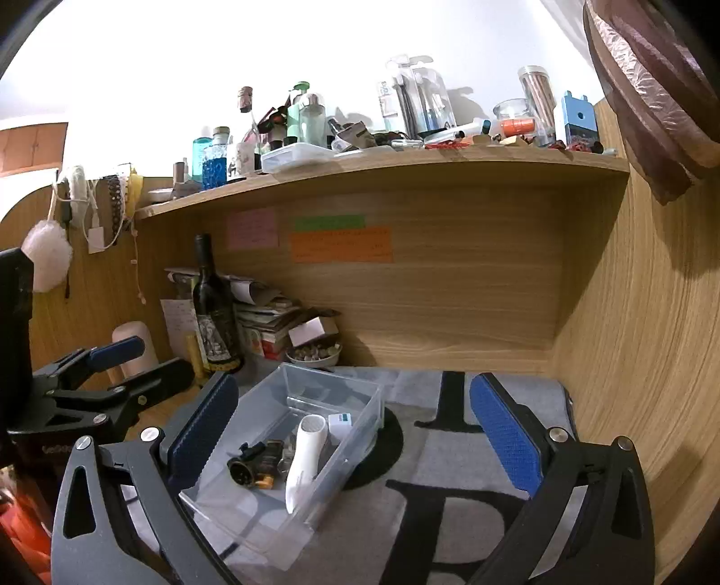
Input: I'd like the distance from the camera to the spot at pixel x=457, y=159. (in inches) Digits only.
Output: 8.6
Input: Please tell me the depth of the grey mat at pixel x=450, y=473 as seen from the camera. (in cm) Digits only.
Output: 26.4
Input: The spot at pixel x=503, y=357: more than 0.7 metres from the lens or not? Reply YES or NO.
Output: NO
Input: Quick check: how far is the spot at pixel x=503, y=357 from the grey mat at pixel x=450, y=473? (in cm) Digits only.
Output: 27.7
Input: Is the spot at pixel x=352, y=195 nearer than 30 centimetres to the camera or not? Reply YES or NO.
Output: NO
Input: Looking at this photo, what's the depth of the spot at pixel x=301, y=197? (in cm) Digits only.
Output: 47.4
